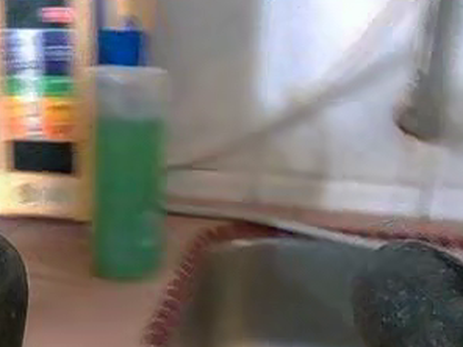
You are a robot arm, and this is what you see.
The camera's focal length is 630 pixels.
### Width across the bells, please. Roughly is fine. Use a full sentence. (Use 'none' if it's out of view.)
none

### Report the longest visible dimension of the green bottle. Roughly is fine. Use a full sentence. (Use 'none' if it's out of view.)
The estimate for the length of the green bottle is 8 in.

